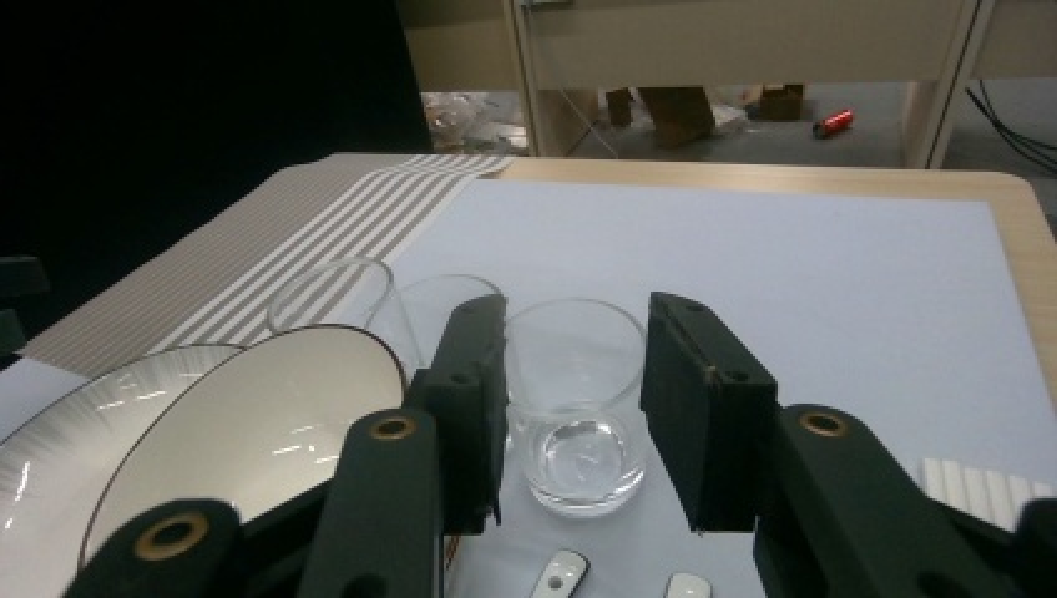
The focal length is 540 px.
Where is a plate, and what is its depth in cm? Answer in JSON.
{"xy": [240, 447], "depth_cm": 22.1}
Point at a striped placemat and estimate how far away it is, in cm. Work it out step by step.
Location: (342, 205)
Endpoints: (78, 373), (433, 155)
Span in pixels = √((433 − 78)² + (373 − 155)²) = 417 px
Real span ≈ 44.9 cm
Distance from the camera = focal length × real span / span in pixels = 540 × 44.9 / 417 = 58.1 cm
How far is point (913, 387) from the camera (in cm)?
29.2
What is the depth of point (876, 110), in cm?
203.6
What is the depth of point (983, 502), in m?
0.24
